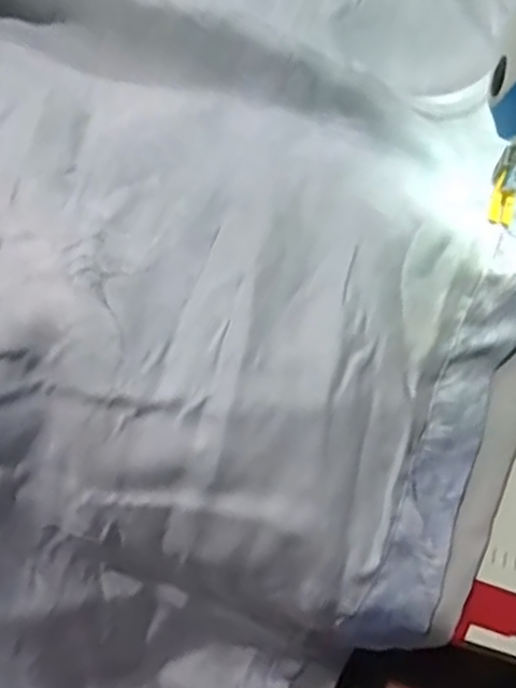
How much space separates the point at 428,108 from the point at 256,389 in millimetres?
191

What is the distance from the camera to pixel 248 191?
1.100ft

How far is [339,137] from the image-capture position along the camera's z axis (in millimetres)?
356

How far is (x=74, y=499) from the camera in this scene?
300mm

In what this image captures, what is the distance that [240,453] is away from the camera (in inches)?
11.40

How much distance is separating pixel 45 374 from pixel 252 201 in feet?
0.405

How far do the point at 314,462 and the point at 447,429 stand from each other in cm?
6.6

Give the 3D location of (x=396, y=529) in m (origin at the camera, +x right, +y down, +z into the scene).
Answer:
(0.058, 0.077, 0.303)

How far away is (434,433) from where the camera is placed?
0.316 metres

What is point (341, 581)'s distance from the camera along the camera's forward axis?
30.1 cm

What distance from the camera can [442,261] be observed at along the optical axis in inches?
13.11

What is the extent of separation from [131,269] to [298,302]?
0.244ft

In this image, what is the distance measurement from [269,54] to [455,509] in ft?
0.780

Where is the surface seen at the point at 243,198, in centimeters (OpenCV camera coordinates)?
(-0.7, -6.9, 33.4)

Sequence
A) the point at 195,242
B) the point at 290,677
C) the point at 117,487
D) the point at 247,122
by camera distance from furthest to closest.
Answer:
the point at 290,677
the point at 247,122
the point at 195,242
the point at 117,487

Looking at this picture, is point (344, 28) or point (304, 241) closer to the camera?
point (304, 241)

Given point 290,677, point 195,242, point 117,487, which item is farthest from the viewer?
point 290,677

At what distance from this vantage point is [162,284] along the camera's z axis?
309 mm

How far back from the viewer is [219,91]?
37.0 centimetres

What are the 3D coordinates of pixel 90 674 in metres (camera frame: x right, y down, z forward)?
(-0.084, 0.166, 0.365)

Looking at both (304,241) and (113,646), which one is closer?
(304,241)

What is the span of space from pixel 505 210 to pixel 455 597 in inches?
7.42

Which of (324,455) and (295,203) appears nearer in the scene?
(324,455)
